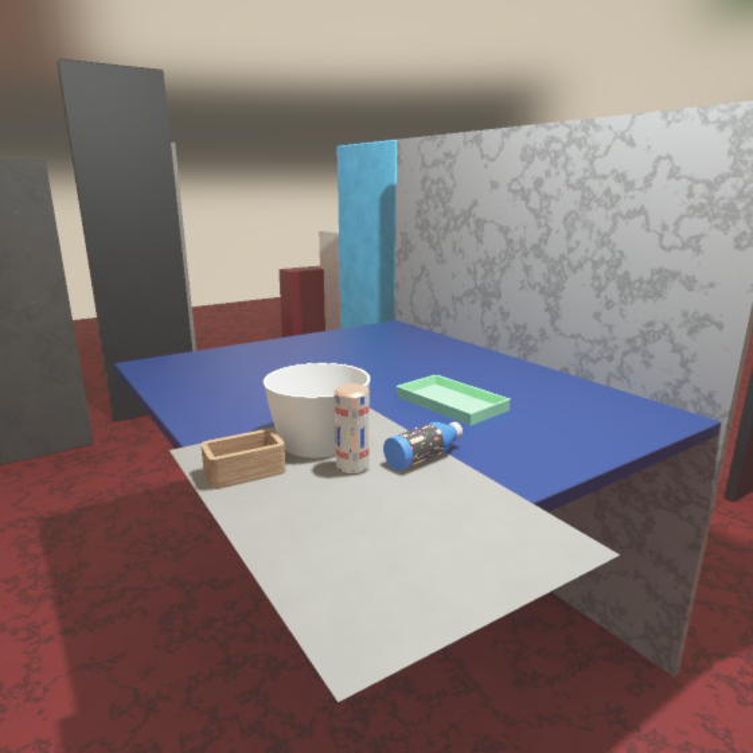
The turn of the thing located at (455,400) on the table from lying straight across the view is 49°.
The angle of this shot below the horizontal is 18°.
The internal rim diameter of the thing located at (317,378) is 17.3cm.
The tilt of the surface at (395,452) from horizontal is 89°.
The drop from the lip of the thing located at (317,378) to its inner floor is 11.0cm.
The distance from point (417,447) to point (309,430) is 17.4cm.
